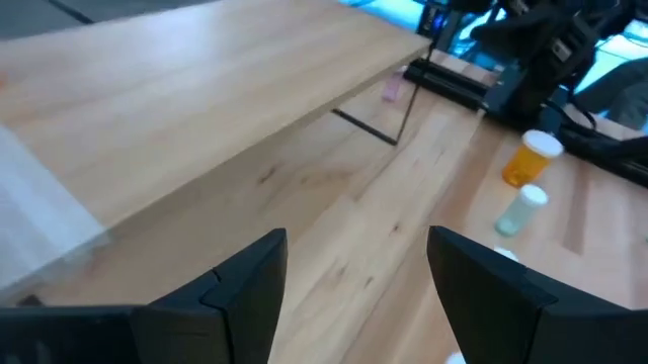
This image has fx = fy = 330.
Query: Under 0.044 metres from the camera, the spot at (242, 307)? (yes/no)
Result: No.
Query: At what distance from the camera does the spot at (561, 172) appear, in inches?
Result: It's 18.9 inches away.
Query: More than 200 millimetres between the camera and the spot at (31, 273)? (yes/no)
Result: No.
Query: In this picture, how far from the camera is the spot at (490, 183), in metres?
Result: Maybe 0.439 metres.
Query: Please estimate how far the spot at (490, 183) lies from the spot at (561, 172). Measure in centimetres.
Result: ~13.5 centimetres
